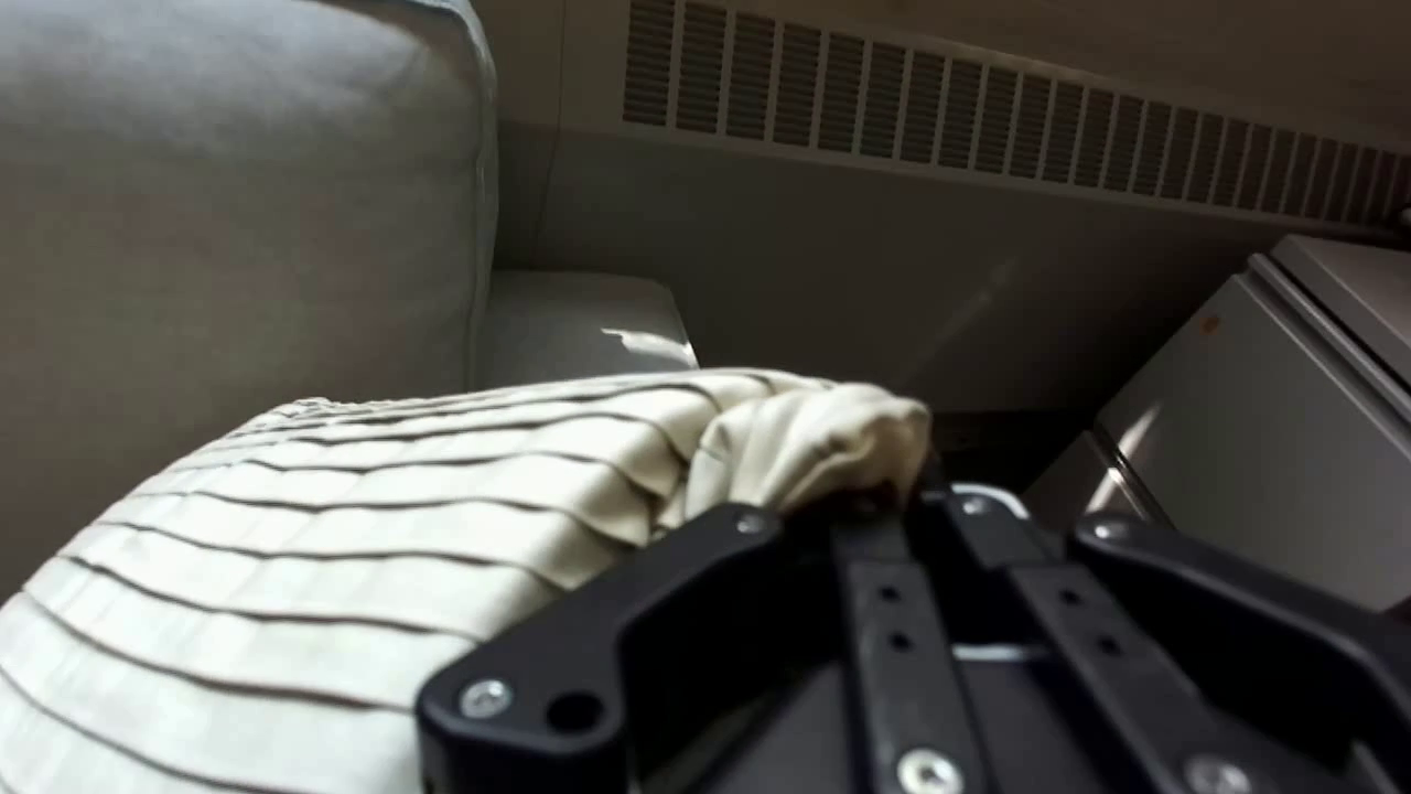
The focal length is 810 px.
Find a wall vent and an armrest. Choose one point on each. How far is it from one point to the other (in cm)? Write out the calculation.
Wall vent: pixel (882, 100), depth ~ 81.6 cm
Armrest: pixel (584, 314), depth ~ 75.3 cm
Gap across the image ~ 36.6 cm
Depth gap = 81.6 - 75.3 = 6.3 cm
Straight-line distance = sqrt(gap across the image**2 + depth gap**2) = sqrt(36.6**2 + 6.3**2) = 37.1 cm
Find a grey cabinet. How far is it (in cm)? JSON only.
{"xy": [1268, 419], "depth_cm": 95.1}
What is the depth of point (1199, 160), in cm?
103.3
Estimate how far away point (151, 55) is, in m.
0.376
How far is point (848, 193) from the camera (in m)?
0.855
